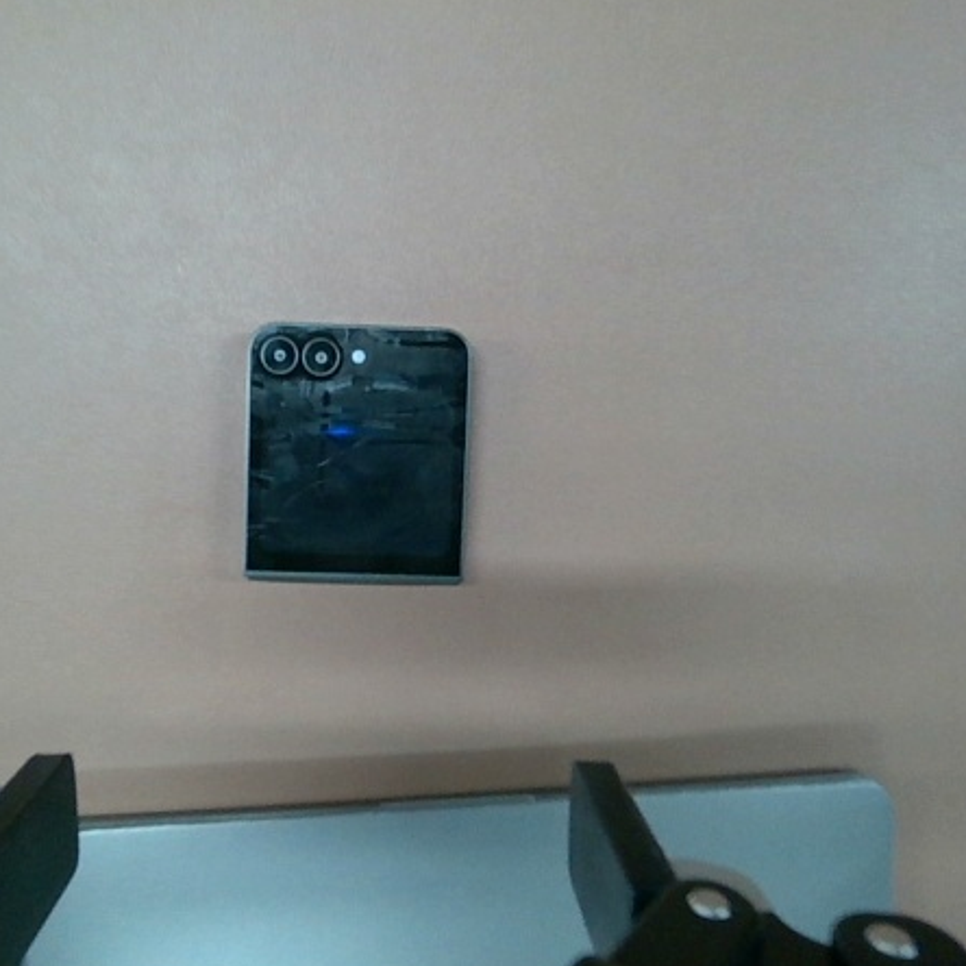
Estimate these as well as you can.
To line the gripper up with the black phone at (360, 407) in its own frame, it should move 3 millimetres to the right and 68 millimetres up.
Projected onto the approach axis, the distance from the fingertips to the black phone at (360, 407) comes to 118 millimetres.
